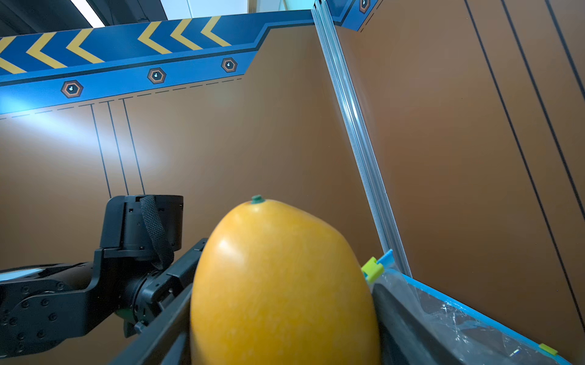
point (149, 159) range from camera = 527 millimeters
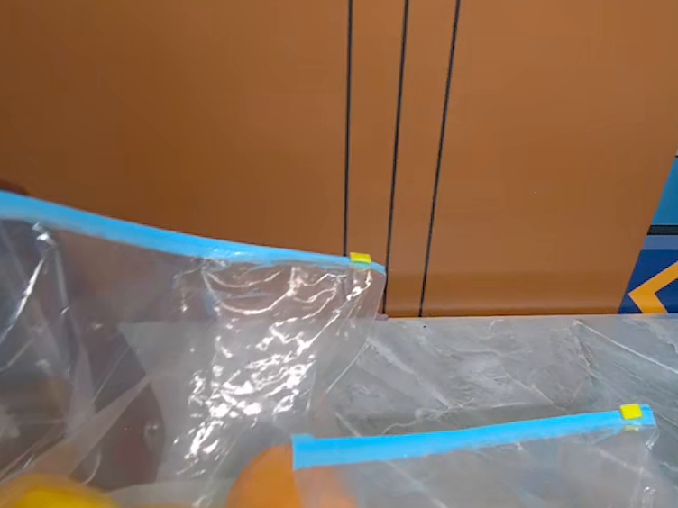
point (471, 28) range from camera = 431 millimeters
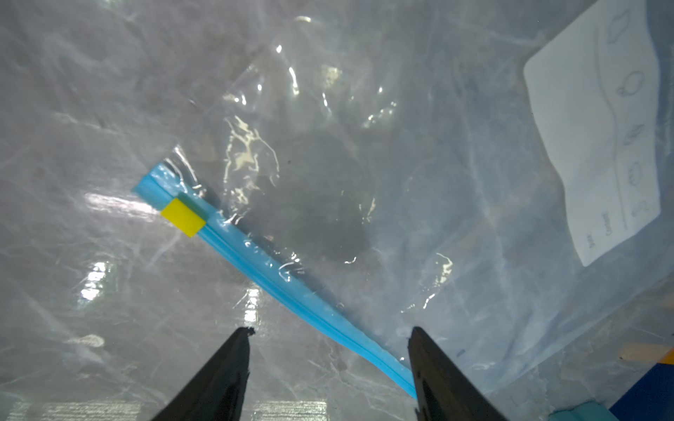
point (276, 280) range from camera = 118 millimeters
